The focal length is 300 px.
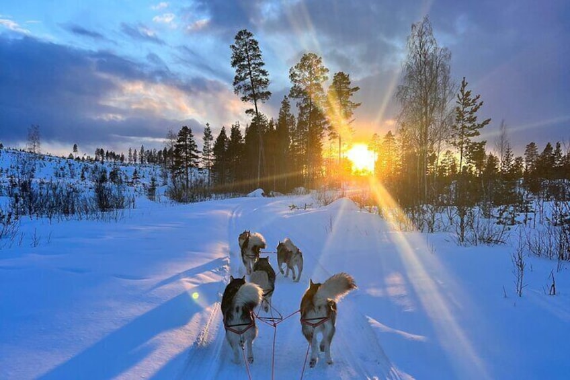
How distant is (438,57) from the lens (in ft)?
66.7

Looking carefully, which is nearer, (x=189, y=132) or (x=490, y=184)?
(x=490, y=184)

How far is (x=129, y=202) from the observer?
1828 cm

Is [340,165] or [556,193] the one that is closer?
[556,193]

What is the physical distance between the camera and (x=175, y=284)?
5418mm

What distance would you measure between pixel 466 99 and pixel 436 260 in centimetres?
3821

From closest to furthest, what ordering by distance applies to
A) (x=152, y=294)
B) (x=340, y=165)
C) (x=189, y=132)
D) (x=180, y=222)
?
(x=152, y=294) → (x=180, y=222) → (x=340, y=165) → (x=189, y=132)

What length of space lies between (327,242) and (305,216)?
4126mm

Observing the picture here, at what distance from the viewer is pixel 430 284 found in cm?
566

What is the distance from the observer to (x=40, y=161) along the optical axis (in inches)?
2813

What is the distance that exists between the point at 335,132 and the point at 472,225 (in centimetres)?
3018

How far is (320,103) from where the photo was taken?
35.6 m

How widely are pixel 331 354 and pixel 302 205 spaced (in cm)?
1742

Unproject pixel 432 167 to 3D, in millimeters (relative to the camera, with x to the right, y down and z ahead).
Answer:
(13410, -2077, 26922)

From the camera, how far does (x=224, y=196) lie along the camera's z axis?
117 feet

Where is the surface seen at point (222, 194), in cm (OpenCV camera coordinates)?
(-826, 53, 3894)

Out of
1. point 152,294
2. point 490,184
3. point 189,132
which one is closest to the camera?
point 152,294

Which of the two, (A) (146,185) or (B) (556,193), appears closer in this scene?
(B) (556,193)

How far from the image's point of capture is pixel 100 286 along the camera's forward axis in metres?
4.69

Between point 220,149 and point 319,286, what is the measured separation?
179ft

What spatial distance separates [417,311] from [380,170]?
5265 cm

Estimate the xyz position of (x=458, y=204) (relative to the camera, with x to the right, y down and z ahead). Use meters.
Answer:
(5.94, 0.48, 10.12)

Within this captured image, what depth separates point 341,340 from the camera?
405cm
